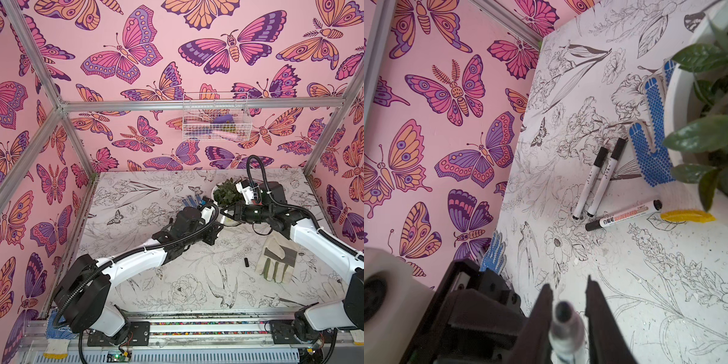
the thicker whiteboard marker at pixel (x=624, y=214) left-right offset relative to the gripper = right by 8 cm
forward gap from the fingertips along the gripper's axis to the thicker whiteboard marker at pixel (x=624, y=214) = 19 cm
